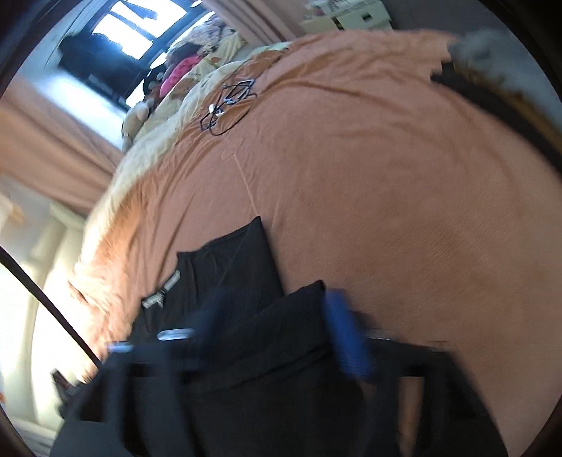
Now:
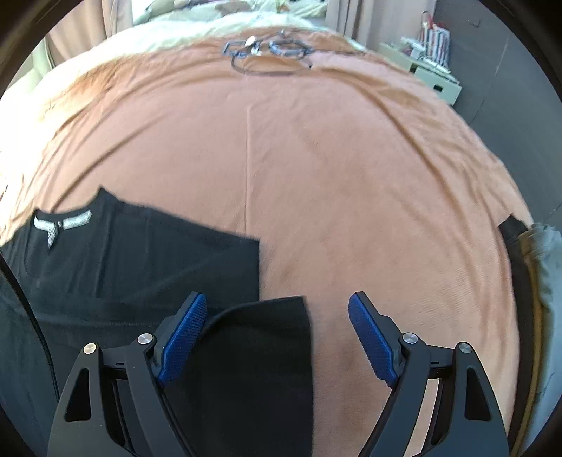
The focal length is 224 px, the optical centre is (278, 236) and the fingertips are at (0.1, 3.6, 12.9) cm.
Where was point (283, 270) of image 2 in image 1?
[279, 223]
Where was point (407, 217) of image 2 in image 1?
[345, 140]
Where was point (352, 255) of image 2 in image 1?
[314, 188]
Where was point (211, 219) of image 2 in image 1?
[240, 225]
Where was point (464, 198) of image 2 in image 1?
[388, 91]
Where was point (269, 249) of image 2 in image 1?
[269, 218]
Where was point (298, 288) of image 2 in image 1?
[290, 226]
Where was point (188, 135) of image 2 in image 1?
[210, 196]
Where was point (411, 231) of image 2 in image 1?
[350, 146]
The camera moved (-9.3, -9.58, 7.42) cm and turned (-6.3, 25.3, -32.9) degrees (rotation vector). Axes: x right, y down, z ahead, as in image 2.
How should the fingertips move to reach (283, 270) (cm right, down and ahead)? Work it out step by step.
In image 1: (279, 223)
Lens distortion: small
Without the rotation = (279, 223) rotated by (6.3, -25.3, 32.9) degrees = (194, 170)
Shift in y = 170 − 270 = -100 px
Pixels from centre = 170 − 236 = -66 px
Depth = (focal length × move down − pixels from centre × move ahead) ÷ shift = (224 × (-9.58) − (-66) × 7.42) ÷ (-100) = (-2145.92 − (-489.72)) ÷ (-100) = -1656.2 ÷ (-100) = 16.6 cm
Right of the camera = (x − centre x) × depth ÷ focal length = (283 − 278) × 16.6 ÷ 224 = 0.4 cm
Down from the camera = (y − centre y) × depth ÷ focal length = (270 − 236) × 16.6 ÷ 224 = 2.5 cm
Offset = (right, down, depth) − fingertips = (0.4, 2.5, 16.6) − (0.1, 3.6, 12.9) = (0.3, -1.1, 3.7) cm
Between the fingers? no
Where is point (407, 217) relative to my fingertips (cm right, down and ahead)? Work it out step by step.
In image 1: (345, 140)
Lens distortion: large, but it has little effect on this depth
Without the rotation = (345, 140) rotated by (6.3, -25.3, 32.9) degrees = (296, 143)
Shift in x = 296 − 407 = -111 px
Pixels from centre = 296 − 278 = 18 px
Depth = (focal length × move right − pixels from centre × move ahead) ÷ shift = (224 × (-9.3) − 18 × 7.42) ÷ (-111) = (-2083.2 − 133.56) ÷ (-111) = -2216.76 ÷ (-111) = 20.0 cm
Right of the camera ≈ 13.2 cm
Down from the camera ≈ -1.9 cm
Offset = (right, down, depth) − fingertips = (13.2, -1.9, 20.0) − (0.1, 3.6, 12.9) = (13.1, -5.5, 7.1) cm
Between the fingers? no
